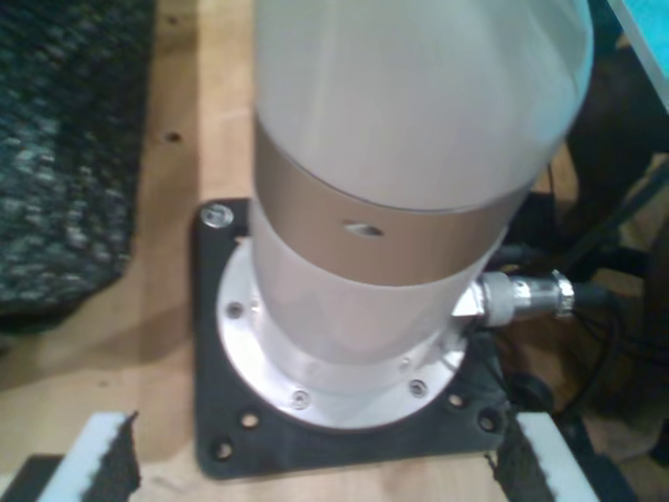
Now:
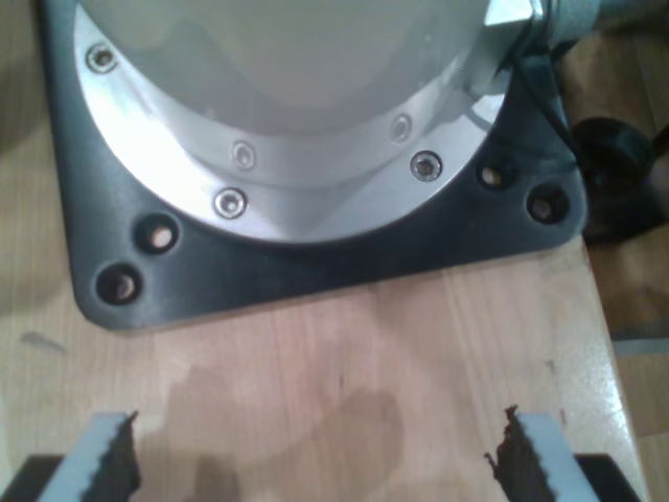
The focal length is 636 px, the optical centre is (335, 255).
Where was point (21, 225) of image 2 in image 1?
[162, 405]
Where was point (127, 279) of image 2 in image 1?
[226, 445]
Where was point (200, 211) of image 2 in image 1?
[281, 403]
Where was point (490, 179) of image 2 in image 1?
[455, 401]
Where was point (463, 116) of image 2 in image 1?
[438, 361]
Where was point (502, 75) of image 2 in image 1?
[461, 341]
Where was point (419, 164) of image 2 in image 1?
[413, 387]
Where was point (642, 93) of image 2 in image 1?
[585, 366]
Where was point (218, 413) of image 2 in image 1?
out of view
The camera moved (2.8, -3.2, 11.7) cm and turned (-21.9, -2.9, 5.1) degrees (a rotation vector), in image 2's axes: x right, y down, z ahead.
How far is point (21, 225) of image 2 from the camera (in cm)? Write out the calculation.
Match in image 1: (162, 405)
Lens distortion: small
Without the rotation = (162, 405) rotated by (21.9, 2.9, -5.1) degrees = (202, 171)
Shift in x = 202 - 21 = 181 px
Pixels from centre = 202 - 335 = -133 px
Depth = (focal length * move right - pixels from centre * move ahead) / shift = (636 * 2.8 - (-133) * 11.7) / 181 = (1780.8 - (-1556.1)) / 181 = 3336.9 / 181 = 18.4 cm
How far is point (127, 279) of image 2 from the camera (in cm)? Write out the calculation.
Match in image 1: (226, 445)
Lens distortion: small
Without the rotation = (226, 445) rotated by (21.9, 2.9, -5.1) degrees = (269, 203)
Shift in x = 269 - 127 = 142 px
Pixels from centre = 269 - 335 = -66 px
Depth = (focal length * move right - pixels from centre * move ahead) / shift = (636 * 2.8 - (-66) * 11.7) / 142 = (1780.8 - (-772.2)) / 142 = 2553 / 142 = 18.0 cm
